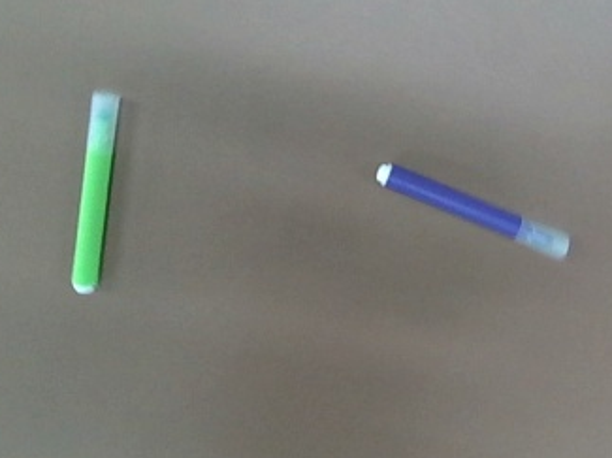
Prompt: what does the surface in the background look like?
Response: plain and brownish grey

Prompt: Looking at this photo, what's the depth of the green pen at (96,193), in inches?
Response: 19.3 inches

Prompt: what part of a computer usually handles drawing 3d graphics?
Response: the gpu, or graphics card

Prompt: Which is at a greater distance from the camera, the purple pen at (471,210) or the surface at (174,402)?
Response: the surface at (174,402)

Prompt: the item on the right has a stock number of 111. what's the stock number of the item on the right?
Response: its stock number is 111.

Prompt: In this picture, how far from the camera is the surface at (196,262), in inches?
Response: 19.6 inches

Prompt: depth of the surface at (426,31)
Measure in inches.
Response: 16.9 inches

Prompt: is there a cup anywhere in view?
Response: no, there's no cup in view.

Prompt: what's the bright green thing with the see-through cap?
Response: a marker pen

